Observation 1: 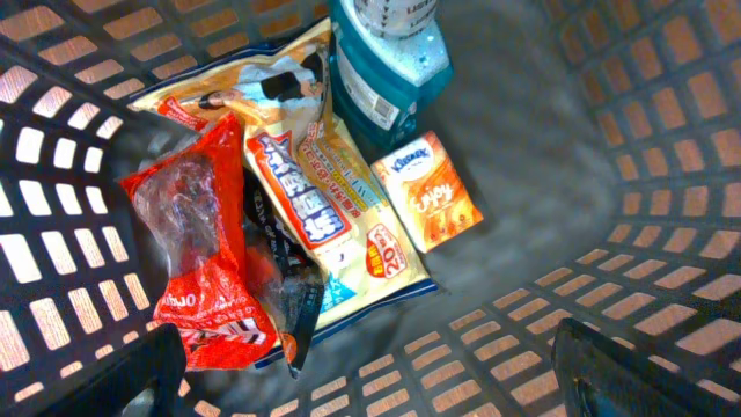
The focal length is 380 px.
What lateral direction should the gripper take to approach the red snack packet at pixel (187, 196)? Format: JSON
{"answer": "left"}

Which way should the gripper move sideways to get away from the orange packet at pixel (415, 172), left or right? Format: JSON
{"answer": "left"}

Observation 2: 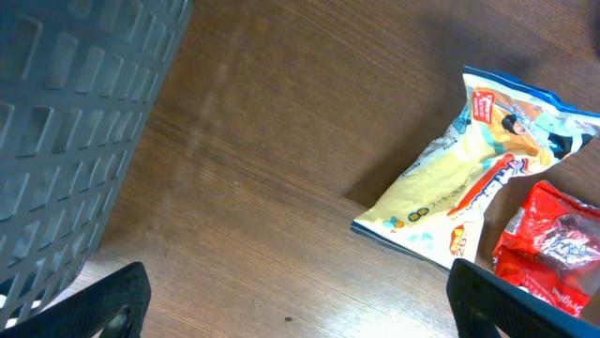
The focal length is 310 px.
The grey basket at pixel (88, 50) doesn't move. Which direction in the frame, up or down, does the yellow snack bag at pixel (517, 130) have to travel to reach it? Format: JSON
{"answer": "up"}

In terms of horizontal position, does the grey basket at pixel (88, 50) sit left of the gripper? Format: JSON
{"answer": true}

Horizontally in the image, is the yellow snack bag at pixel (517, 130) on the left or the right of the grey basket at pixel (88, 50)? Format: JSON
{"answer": "right"}

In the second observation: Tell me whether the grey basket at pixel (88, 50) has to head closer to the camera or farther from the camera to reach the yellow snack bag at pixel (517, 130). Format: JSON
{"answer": "farther"}

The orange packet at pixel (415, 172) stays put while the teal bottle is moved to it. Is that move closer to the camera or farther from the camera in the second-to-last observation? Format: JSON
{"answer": "farther"}

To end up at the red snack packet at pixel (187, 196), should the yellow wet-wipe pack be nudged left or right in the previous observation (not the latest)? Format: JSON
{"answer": "left"}

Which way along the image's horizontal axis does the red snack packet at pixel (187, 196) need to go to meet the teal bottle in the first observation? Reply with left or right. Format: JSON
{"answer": "right"}

